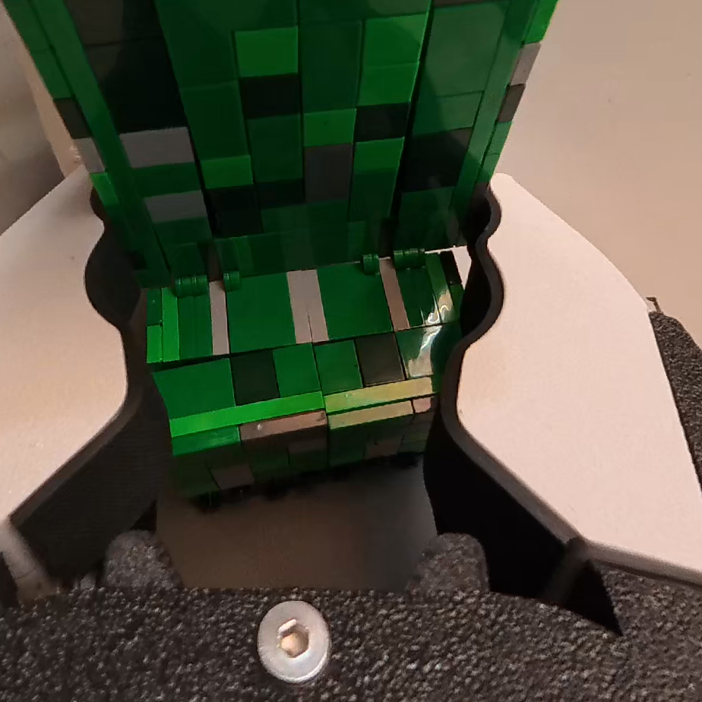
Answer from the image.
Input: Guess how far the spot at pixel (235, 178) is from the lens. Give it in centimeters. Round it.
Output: roughly 9 centimetres
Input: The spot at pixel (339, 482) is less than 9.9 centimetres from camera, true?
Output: no
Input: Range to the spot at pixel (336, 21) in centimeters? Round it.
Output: roughly 7 centimetres
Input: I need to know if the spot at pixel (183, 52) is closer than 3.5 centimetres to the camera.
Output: no
